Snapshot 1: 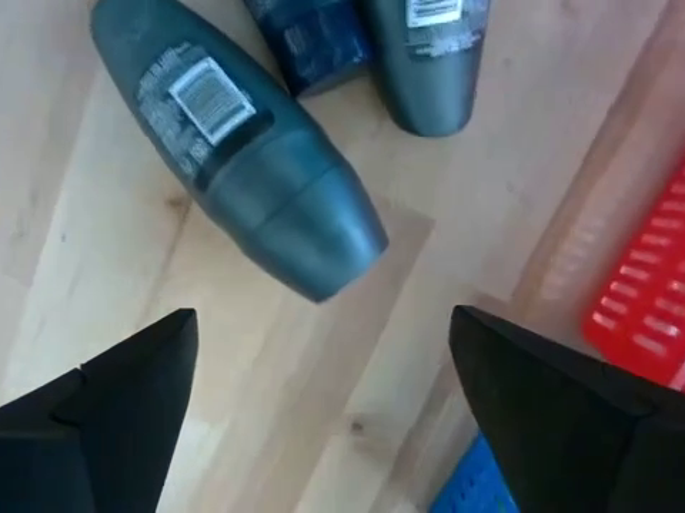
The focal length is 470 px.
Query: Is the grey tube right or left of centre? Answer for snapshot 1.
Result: left
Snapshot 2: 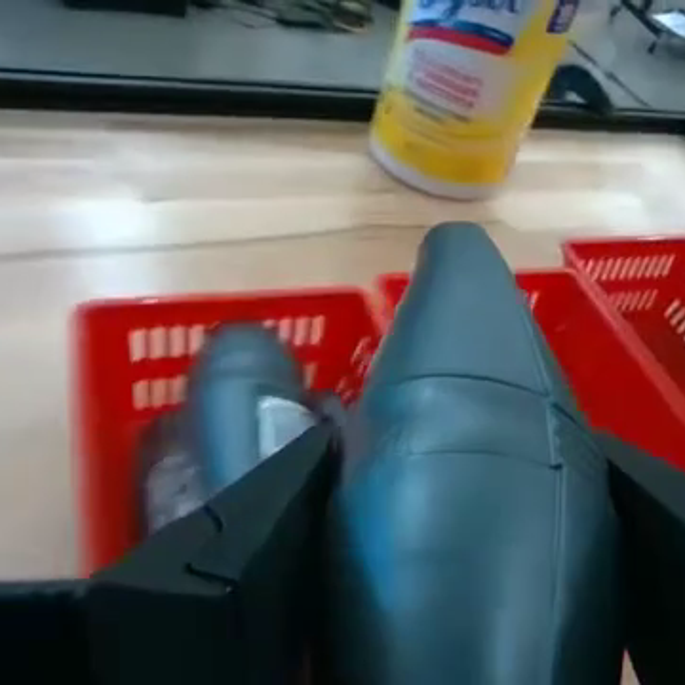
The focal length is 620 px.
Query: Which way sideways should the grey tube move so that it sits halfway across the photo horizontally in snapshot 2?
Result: left
